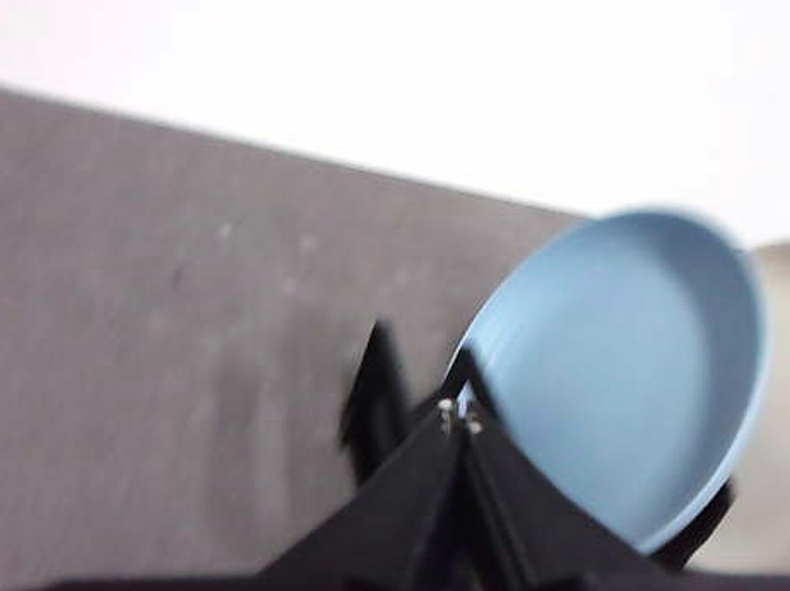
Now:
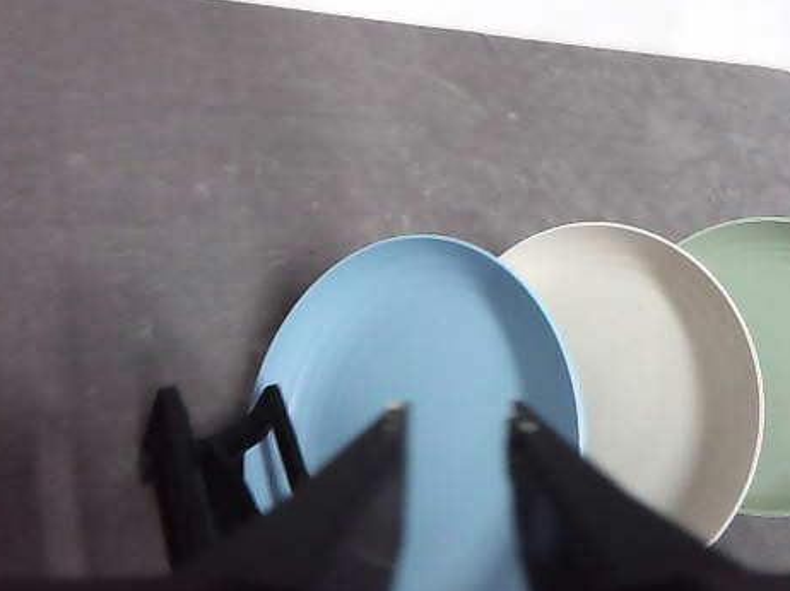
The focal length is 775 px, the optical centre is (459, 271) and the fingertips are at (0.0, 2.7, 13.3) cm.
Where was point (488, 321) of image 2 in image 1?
[681, 296]
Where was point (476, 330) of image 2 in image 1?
[669, 304]
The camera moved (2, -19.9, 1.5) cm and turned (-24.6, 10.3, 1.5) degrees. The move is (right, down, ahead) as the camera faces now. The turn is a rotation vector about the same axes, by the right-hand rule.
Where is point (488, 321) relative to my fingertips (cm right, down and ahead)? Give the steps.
Match in image 1: (681, 296)
Lens distortion: small
Corrected for the turn = (681, 296) rotated by (24.6, -10.3, -1.5) degrees = (542, -54)
Disparity in y = -54 - 321 = -375 px
Pixels from centre = -54 - 271 = -325 px
Depth = (focal length · move down - pixels from centre · move ahead) / disparity = (775 · (-19.9) - (-325) · 1.5) / (-375) = (-15422.5 - (-487.5)) / (-375) = -14935 / (-375) = 39.8 cm
Right of the camera = (x - centre x) · depth / focal length = (488 - 459) · 39.8 / 775 = 1.5 cm
Down from the camera = (y - centre y) · depth / focal length = (321 - 271) · 39.8 / 775 = 2.6 cm
Offset = (right, down, depth) - fingertips = (1.5, 2.6, 39.8) - (0.0, 2.7, 13.3) = (1.5, -0.1, 26.5) cm
Between the fingers? no
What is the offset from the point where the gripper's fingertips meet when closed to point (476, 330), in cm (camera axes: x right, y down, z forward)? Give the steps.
Match in image 1: (669, 304)
Lens distortion: small
Corrected for the turn = (669, 304) rotated by (24.6, -10.3, -1.5) degrees = (530, -45)
Disparity in y = -45 - 330 = -375 px
Pixels from centre = -45 - 271 = -316 px
Depth = (focal length · move down - pixels from centre · move ahead) / disparity = (775 · (-19.9) - (-316) · 1.5) / (-375) = (-15422.5 - (-474)) / (-375) = -14948.5 / (-375) = 39.9 cm
Right of the camera = (x - centre x) · depth / focal length = (476 - 459) · 39.9 / 775 = 0.9 cm
Down from the camera = (y - centre y) · depth / focal length = (330 - 271) · 39.9 / 775 = 3.0 cm
Offset = (right, down, depth) - fingertips = (0.9, 3.0, 39.9) - (0.0, 2.7, 13.3) = (0.9, 0.3, 26.6) cm
Between the fingers? no
